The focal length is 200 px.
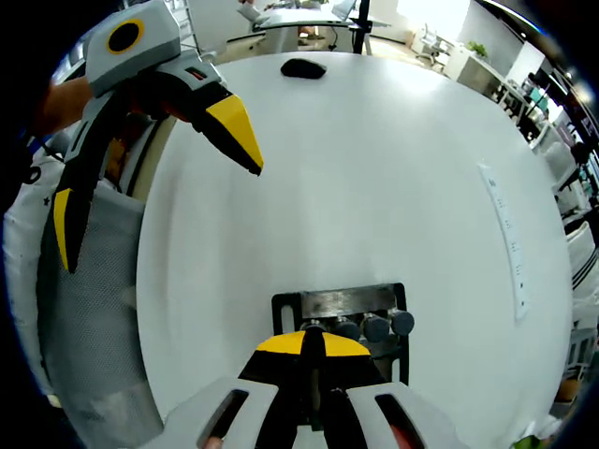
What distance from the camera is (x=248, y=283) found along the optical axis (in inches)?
7.67

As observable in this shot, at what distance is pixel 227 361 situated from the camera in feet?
0.554

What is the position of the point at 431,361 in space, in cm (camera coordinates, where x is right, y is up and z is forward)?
(14.6, -14.5, 16.9)

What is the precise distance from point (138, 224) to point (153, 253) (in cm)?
7.2

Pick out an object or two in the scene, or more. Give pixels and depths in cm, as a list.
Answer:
- vise (342, 301): 15.0 cm

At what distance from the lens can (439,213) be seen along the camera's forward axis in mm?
224

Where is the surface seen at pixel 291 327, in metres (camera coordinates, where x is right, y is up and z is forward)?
(-0.017, -0.087, 0.182)

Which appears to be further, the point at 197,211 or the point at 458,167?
the point at 458,167

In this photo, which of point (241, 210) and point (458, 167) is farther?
point (458, 167)

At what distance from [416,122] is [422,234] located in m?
0.227

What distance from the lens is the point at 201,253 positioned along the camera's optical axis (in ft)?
0.666

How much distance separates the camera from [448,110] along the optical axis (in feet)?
1.012

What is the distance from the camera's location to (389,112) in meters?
0.281

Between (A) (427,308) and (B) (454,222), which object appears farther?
(B) (454,222)

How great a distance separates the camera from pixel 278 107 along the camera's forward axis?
0.908 ft

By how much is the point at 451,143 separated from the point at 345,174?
24.6 centimetres

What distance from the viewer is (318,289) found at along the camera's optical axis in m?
0.195

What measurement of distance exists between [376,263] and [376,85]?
37.9cm
